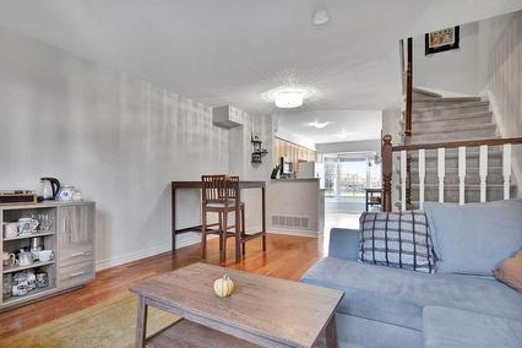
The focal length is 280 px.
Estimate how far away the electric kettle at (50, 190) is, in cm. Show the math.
Edge pixels: (50, 177), (50, 200)
True size ≈ 20.4 cm
Size in the image = 200 − 177 = 23 px
Distance from the camera = focal length × true size / size in the image = 280 × 20.4 / 23 = 248.3 cm
